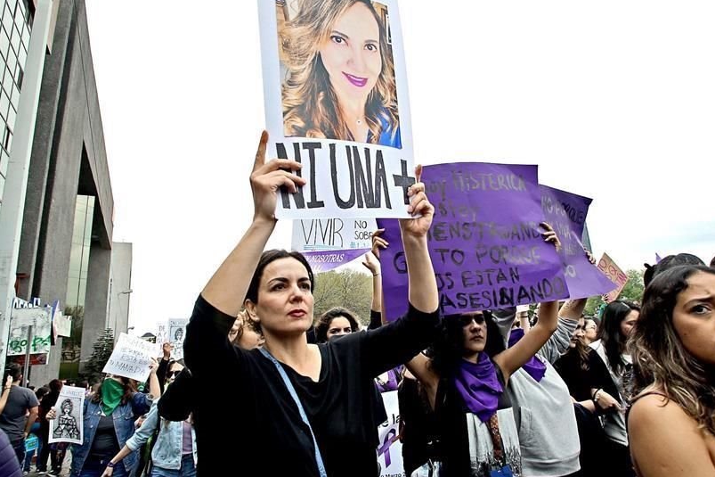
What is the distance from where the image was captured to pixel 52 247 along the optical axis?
2670cm

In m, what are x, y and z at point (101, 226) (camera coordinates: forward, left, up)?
(45.10, 20.90, 0.95)

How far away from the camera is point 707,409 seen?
1.68 meters

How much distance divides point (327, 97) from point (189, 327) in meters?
1.07

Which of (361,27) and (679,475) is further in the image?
(361,27)

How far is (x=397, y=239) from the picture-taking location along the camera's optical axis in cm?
309

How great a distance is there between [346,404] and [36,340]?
997 centimetres

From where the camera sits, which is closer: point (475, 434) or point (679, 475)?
point (679, 475)

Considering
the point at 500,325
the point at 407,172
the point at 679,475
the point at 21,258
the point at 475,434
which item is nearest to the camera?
the point at 679,475

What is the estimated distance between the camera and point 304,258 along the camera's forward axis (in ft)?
7.54

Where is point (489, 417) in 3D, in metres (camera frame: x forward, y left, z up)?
(2.94, -0.71, -0.97)

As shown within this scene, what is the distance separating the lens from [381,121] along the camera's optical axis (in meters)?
2.32

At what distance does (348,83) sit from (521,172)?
1.65 metres

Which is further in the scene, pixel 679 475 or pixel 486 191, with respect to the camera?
pixel 486 191

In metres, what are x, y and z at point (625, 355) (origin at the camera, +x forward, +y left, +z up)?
(4.52, -2.23, -0.97)

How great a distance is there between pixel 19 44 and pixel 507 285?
25.9 metres

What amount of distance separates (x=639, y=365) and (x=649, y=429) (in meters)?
0.41

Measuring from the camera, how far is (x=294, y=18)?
2.19m

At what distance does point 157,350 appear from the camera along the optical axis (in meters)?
6.67

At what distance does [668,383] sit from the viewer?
1.77 meters

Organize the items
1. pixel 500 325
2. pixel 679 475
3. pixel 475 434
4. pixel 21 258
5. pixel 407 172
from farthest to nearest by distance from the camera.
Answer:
pixel 21 258, pixel 500 325, pixel 475 434, pixel 407 172, pixel 679 475

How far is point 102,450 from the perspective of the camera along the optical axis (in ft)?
18.5

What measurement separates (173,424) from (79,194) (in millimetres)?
41613
